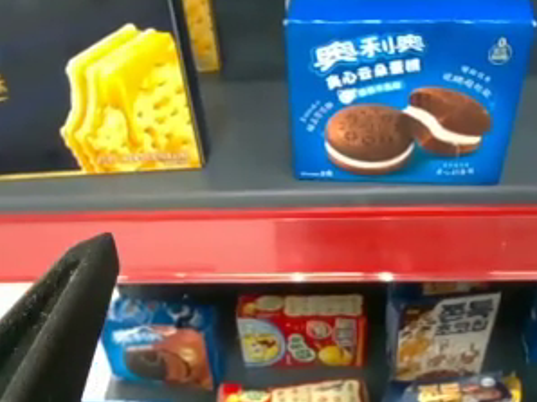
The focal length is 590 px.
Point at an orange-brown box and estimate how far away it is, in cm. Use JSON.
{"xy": [301, 328], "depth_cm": 68.4}
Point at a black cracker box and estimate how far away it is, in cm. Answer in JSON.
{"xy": [33, 67], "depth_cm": 29.2}
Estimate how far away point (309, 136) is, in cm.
30.3
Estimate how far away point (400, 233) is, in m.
0.311
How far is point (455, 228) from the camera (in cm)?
30.8
